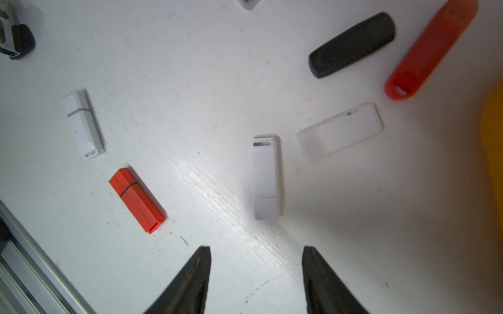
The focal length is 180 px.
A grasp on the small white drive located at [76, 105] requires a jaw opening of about 1.9 centimetres.
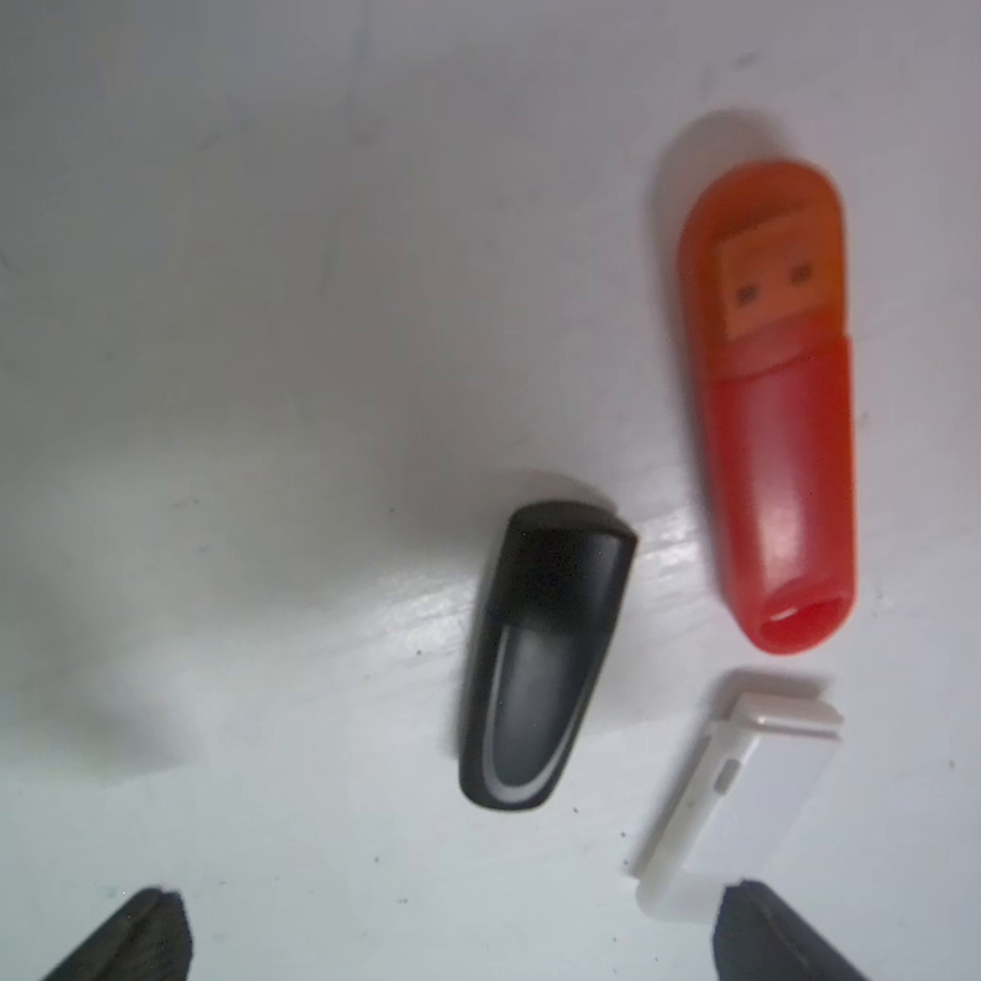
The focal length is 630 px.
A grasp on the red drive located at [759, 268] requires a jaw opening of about 1.8 centimetres.
